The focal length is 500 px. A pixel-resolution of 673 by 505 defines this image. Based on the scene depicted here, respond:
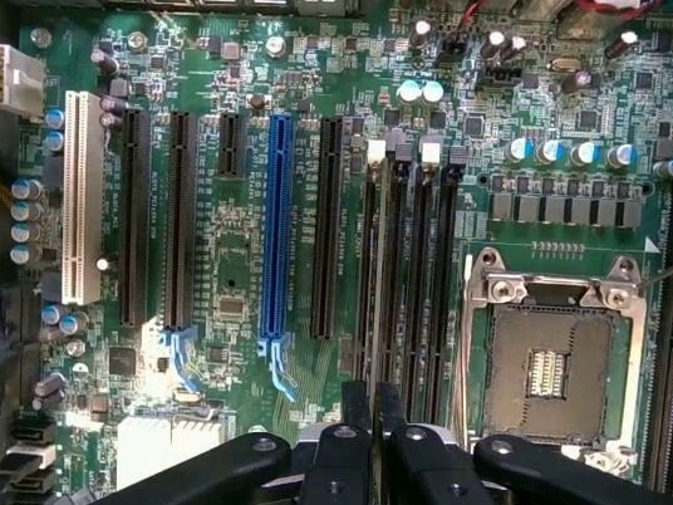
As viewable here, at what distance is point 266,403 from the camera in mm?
211

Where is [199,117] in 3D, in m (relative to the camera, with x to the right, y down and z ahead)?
(-0.057, -0.056, 0.204)

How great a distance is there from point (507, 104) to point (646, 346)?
0.115 metres

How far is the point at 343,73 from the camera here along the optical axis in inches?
7.94

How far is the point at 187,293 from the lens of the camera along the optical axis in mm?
203

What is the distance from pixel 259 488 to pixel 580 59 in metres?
0.196

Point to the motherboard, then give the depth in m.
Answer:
(230, 251), 0.208 m

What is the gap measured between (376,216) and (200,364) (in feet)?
0.322

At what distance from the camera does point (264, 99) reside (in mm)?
202

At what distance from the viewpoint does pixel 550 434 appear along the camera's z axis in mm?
207

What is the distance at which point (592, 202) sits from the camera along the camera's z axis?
0.196 metres

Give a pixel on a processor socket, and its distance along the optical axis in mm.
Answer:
[553, 371], 206 mm

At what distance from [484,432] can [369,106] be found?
5.67 inches

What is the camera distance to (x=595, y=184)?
201mm

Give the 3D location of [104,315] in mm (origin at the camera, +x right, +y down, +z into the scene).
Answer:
(-100, 27, 211)

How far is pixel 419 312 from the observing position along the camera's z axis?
0.672 feet
